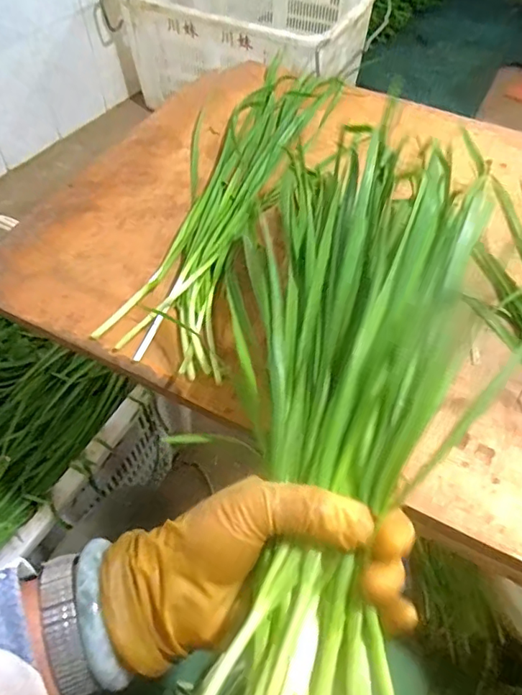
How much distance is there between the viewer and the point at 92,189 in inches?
19.96

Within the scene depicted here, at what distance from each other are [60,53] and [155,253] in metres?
1.347

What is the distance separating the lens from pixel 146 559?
251 millimetres

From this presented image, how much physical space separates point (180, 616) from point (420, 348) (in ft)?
0.588

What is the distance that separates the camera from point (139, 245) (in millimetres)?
463

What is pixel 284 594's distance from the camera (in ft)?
0.759

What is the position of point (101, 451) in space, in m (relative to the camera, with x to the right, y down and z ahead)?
(-0.190, 0.123, 0.618)

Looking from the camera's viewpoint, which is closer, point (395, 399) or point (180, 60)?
point (395, 399)

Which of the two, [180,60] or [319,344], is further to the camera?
[180,60]

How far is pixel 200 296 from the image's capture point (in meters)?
0.415

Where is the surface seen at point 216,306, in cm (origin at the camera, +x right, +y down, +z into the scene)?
(-3.5, -3.3, 41.6)

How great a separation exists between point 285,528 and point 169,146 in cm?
44.3

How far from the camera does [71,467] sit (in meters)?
0.596

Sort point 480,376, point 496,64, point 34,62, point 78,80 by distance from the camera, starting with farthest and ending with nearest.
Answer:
point 496,64
point 78,80
point 34,62
point 480,376

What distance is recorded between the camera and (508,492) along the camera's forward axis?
32.9 cm

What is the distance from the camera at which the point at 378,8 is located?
174.1 centimetres

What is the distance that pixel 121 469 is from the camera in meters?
0.734

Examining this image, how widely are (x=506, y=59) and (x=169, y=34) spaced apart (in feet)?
4.116

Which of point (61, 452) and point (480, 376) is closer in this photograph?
point (480, 376)

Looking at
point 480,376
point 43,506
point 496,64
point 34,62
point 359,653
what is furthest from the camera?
point 496,64

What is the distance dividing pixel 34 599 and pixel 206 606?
81mm

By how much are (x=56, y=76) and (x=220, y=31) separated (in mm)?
506

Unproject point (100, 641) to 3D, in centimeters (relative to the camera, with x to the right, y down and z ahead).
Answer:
(-7.3, 13.3, 23.5)
